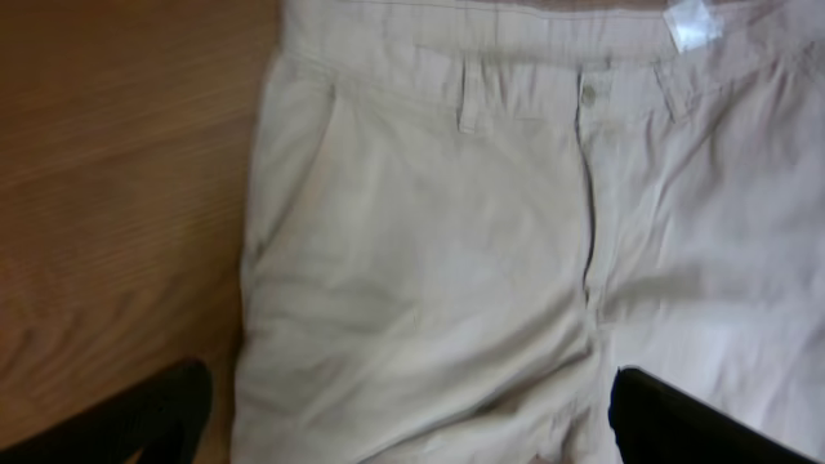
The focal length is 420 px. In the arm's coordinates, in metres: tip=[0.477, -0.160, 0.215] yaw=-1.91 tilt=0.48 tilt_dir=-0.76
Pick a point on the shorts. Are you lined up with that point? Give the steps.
Shorts: pixel (536, 214)
Spot straight below the gripper: (349, 273)
Gap right in the picture ~ 0.149 m
Gap up in the picture ~ 0.046 m
Picture right, in the arm's axes = (cos(yaw), sin(yaw)) = (cos(-1.91), sin(-1.91)) = (-0.333, -0.943)
Picture up, in the arm's axes = (-sin(yaw), cos(yaw)) = (0.943, -0.333)
Move = gap right * picture right + gap up * picture up = 0.149 * (-0.333, -0.943) + 0.046 * (0.943, -0.333) = (-0.006, -0.156) m
New position = tip + move = (0.477, -0.160) + (-0.006, -0.156) = (0.471, -0.316) m
Distance to move = sqrt((-0.006)**2 + (-0.156)**2) = 0.156 m
Lined up (within 0.02 m)? 0.156 >= 0.02, so no
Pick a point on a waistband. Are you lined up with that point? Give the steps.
Waistband: pixel (480, 57)
Spot straight below the gripper: (349, 273)
Gap right in the picture ~ 0.097 m
Gap up in the picture ~ 0.167 m
Picture right, in the arm's axes = (cos(yaw), sin(yaw)) = (cos(-1.91), sin(-1.91)) = (-0.333, -0.943)
Picture up, in the arm's axes = (-sin(yaw), cos(yaw)) = (0.943, -0.333)
Move = gap right * picture right + gap up * picture up = 0.097 * (-0.333, -0.943) + 0.167 * (0.943, -0.333) = (0.125, -0.147) m
New position = tip + move = (0.477, -0.160) + (0.125, -0.147) = (0.602, -0.307) m
Distance to move = sqrt(0.125**2 + (-0.147)**2) = 0.193 m
Lined up (within 0.02 m)? 0.193 >= 0.02, so no
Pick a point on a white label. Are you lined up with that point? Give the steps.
White label: pixel (694, 26)
Spot straight below the gripper: (349, 273)
Gap right in the picture ~ 0.295 m
Gap up in the picture ~ 0.213 m
Picture right, in the arm's axes = (cos(yaw), sin(yaw)) = (cos(-1.91), sin(-1.91)) = (-0.333, -0.943)
Picture up, in the arm's axes = (-sin(yaw), cos(yaw)) = (0.943, -0.333)
Move = gap right * picture right + gap up * picture up = 0.295 * (-0.333, -0.943) + 0.213 * (0.943, -0.333) = (0.103, -0.349) m
New position = tip + move = (0.477, -0.160) + (0.103, -0.349) = (0.580, -0.509) m
Distance to move = sqrt(0.103**2 + (-0.349)**2) = 0.364 m
Lined up (within 0.02 m)? 0.364 >= 0.02, so no
